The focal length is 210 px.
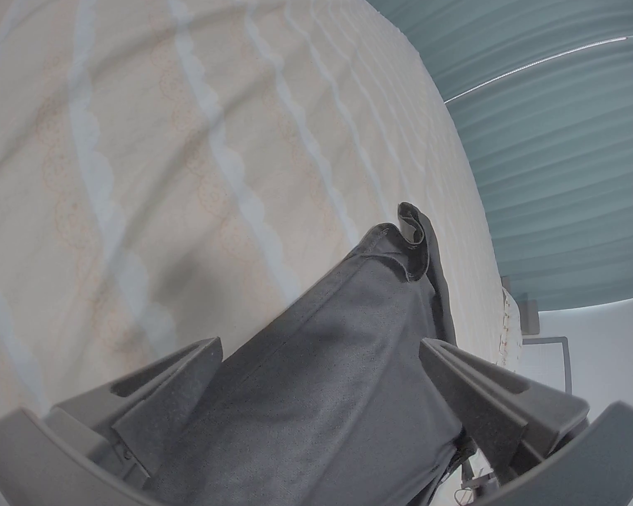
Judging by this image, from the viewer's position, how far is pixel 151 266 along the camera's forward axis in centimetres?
8.7

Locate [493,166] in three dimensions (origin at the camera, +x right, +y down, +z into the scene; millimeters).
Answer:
(1111, -529, 1046)

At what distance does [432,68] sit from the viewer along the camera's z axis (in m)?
0.947

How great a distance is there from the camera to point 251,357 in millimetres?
110

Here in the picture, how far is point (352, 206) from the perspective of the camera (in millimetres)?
186

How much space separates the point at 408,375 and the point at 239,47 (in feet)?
1.161

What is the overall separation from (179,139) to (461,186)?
28.49 inches

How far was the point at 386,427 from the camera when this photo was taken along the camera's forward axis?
17.9cm

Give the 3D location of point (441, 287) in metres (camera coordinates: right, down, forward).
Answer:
(0.166, 0.048, 0.262)

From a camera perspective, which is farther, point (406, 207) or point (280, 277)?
point (406, 207)

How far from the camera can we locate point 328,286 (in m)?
0.154

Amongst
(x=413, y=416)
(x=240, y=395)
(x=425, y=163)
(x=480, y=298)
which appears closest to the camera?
(x=240, y=395)

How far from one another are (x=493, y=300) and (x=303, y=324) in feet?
3.279

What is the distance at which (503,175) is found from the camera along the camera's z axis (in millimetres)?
1027

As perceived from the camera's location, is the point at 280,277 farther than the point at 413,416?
No

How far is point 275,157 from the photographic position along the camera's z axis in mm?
138

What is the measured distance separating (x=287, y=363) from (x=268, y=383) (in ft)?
0.054

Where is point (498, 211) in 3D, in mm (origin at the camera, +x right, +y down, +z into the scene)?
(1216, -257, 1148)

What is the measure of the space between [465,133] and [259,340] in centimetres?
156.6

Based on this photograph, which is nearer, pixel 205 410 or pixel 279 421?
pixel 205 410

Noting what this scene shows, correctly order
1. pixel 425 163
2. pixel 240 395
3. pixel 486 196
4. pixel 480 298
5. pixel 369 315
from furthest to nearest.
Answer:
pixel 486 196, pixel 480 298, pixel 425 163, pixel 369 315, pixel 240 395

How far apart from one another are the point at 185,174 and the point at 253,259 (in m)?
0.061

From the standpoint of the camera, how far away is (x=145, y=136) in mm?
86
